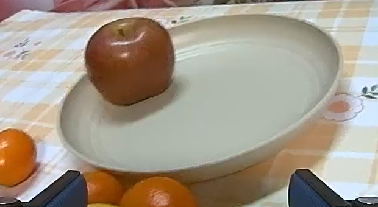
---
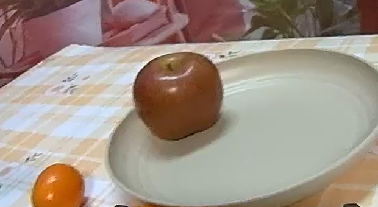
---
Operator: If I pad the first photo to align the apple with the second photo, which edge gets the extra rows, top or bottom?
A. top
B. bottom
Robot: A. top
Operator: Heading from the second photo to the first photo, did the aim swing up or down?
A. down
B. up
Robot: A. down
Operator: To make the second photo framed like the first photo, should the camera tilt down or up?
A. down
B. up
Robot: A. down
